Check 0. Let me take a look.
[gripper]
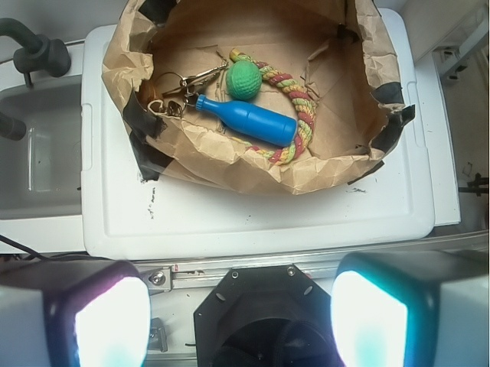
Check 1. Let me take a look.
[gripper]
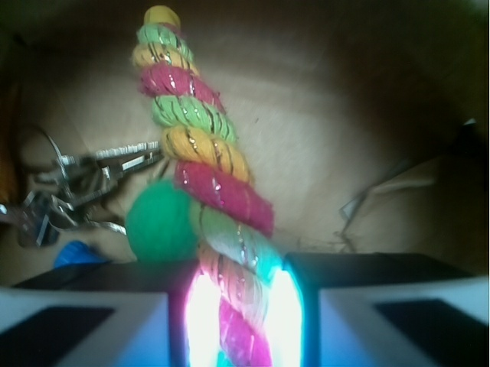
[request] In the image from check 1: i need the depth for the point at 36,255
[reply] 0.129 meters
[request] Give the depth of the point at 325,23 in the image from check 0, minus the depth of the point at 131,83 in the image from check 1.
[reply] 0.156 meters
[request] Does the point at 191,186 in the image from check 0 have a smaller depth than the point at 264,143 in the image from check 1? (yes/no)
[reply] No
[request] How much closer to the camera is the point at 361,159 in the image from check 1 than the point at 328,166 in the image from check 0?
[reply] 0.066 meters
